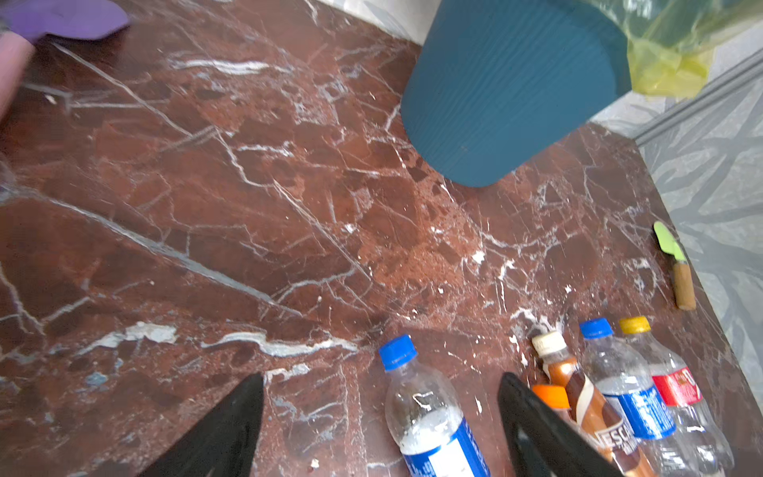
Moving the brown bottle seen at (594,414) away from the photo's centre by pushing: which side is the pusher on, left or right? left
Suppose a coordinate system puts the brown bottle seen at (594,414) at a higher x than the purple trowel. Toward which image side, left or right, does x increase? right
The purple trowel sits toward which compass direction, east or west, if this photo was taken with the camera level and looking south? east
